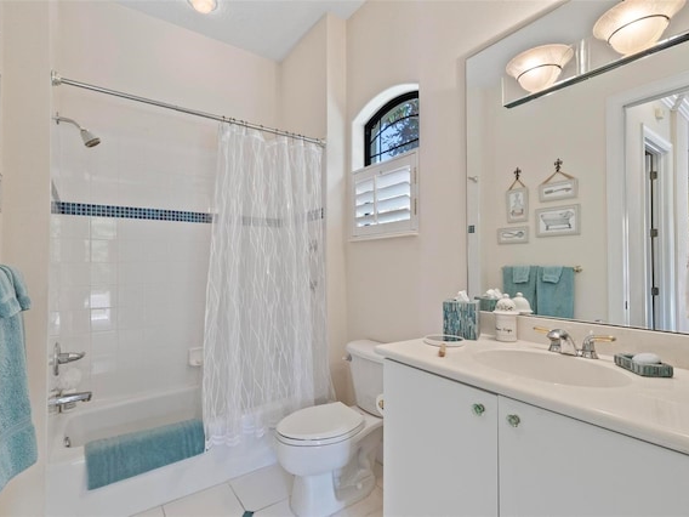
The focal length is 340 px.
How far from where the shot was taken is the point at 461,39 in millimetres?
1543

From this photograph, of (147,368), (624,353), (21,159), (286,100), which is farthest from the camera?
(286,100)

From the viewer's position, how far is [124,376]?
80.5 inches

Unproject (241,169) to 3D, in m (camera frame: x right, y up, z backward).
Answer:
(-0.55, 0.48, -1.80)

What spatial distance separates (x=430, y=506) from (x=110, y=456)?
4.49 ft

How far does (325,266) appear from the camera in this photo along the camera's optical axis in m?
2.10

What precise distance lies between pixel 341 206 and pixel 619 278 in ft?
4.88

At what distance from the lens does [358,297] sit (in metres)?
2.14

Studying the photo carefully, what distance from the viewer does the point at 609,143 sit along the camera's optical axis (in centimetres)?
115

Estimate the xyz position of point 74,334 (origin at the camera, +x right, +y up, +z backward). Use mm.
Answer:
(-1559, -438, -1922)

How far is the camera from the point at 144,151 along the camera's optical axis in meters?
2.15

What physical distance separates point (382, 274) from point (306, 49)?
1696 millimetres

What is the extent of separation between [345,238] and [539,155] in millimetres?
1205

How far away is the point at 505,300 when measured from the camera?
135cm

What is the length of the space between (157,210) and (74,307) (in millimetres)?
730

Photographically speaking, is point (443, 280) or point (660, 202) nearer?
point (660, 202)

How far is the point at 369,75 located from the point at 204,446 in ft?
7.43

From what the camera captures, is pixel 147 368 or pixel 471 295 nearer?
pixel 471 295

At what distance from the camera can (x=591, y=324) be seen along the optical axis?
1.17 m

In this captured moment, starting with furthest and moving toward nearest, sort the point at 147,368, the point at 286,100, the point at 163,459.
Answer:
the point at 286,100 → the point at 147,368 → the point at 163,459

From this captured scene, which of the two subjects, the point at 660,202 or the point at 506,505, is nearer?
the point at 506,505

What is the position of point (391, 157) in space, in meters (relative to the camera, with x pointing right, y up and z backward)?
(0.29, 0.62, -2.06)

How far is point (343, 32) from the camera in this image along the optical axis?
2233 millimetres
